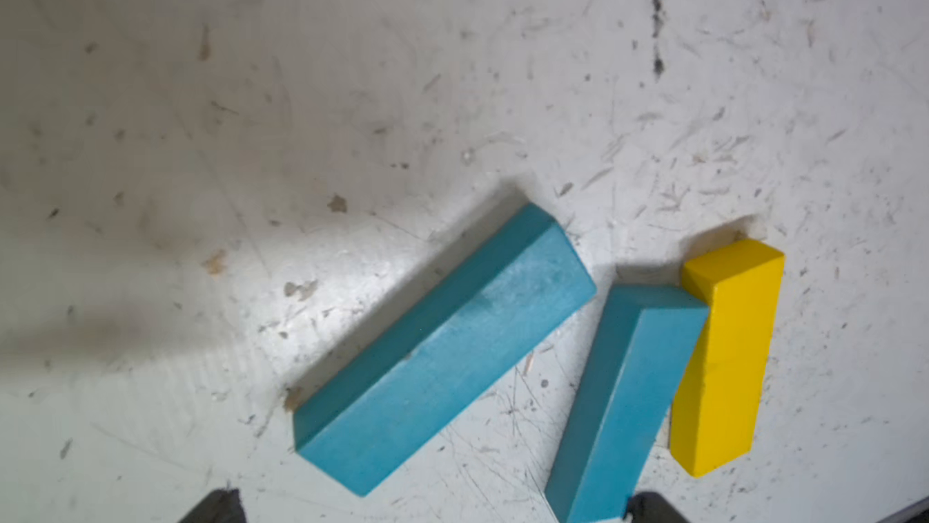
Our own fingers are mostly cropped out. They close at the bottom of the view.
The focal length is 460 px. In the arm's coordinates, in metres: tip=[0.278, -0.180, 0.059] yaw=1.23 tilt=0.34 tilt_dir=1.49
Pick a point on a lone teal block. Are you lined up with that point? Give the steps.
Lone teal block: at (442, 349)
Going straight down, the gripper lands at: (393, 398)
Error right in the picture: about 0.014 m
Error up in the picture: about 0.011 m
Picture right, in the arm's axes = (cos(yaw), sin(yaw)) = (cos(1.23), sin(1.23)) = (0.334, 0.942)
Picture up, in the arm's axes = (-sin(yaw), cos(yaw)) = (-0.942, 0.334)
Move = error right * picture right + error up * picture up = 0.014 * (0.334, 0.942) + 0.011 * (-0.942, 0.334) = (-0.006, 0.017) m
New position = tip + move = (0.278, -0.180) + (-0.006, 0.017) = (0.272, -0.163) m
Distance to move = sqrt((-0.006)^2 + 0.017^2) = 0.018 m
Lined up (within 0.02 m)? 0.018 < 0.02, so yes
